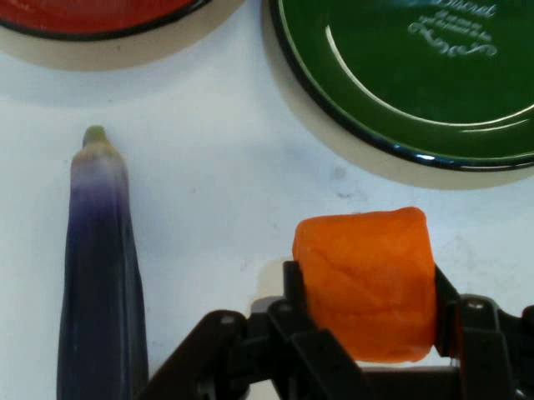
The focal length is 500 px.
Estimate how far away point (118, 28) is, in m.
0.285
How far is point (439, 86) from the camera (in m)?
0.303
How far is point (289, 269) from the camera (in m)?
0.167
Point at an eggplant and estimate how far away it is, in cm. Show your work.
Pixel: (103, 362)
Edges: (65, 263), (137, 263)
Apparent size = 137 - 65 = 72 px
True size ≈ 3.9 cm
Distance from the camera = focal length · true size / apparent size = 500 · 3.9 / 72 = 27.1 cm
